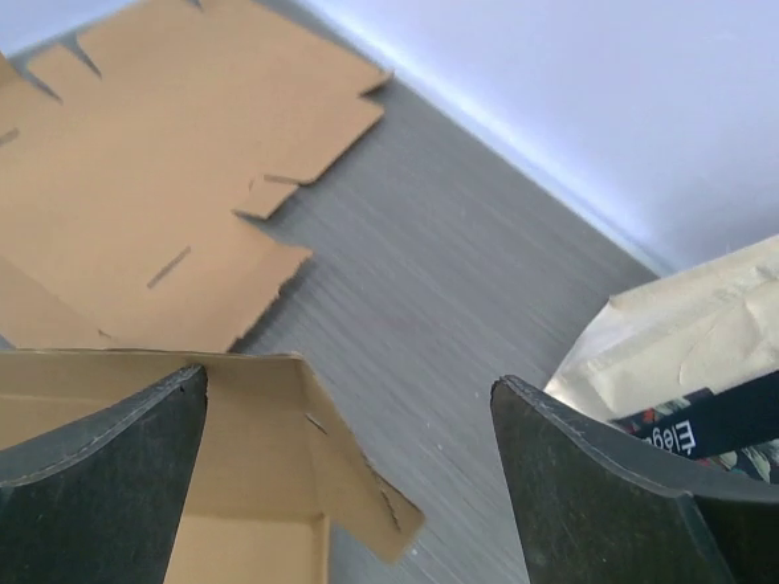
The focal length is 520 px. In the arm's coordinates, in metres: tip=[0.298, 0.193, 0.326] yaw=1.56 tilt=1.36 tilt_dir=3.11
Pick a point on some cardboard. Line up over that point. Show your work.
Cardboard: pixel (239, 568)
Spot straight below the gripper: (310, 513)
Error right in the picture ~ -0.054 m
Error up in the picture ~ -0.040 m
Picture right, in the arm's axes = (cos(yaw), sin(yaw)) = (cos(1.56), sin(1.56)) = (0.011, 1.000)
Picture up, in the arm's axes = (-sin(yaw), cos(yaw)) = (-1.000, 0.011)
Move = error right * picture right + error up * picture up = -0.054 * (0.011, 1.000) + (-0.040) * (-1.000, 0.011) = (0.039, -0.054) m
Goal = tip + move = (0.298, 0.193) + (0.039, -0.054) = (0.337, 0.139) m
Length of the move = sqrt(0.039**2 + (-0.054)**2) = 0.067 m
Lined up already (within 0.02 m)? 0.067 >= 0.02, so no
